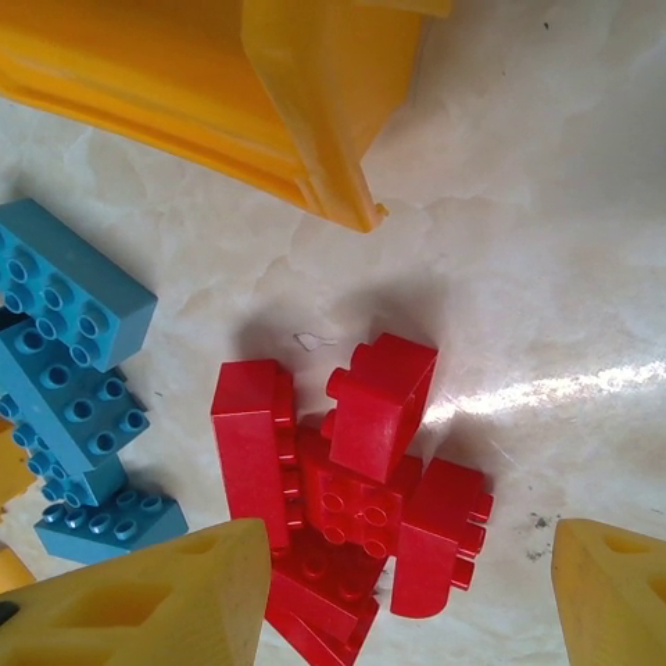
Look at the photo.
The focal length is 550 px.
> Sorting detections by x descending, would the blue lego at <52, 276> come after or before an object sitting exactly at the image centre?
after
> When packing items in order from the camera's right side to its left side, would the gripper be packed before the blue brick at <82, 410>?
yes
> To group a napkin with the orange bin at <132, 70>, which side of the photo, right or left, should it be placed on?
left
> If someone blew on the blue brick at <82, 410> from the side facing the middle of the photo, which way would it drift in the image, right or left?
left
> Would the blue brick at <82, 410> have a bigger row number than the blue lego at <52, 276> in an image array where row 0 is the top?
yes
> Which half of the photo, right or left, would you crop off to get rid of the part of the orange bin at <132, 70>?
left
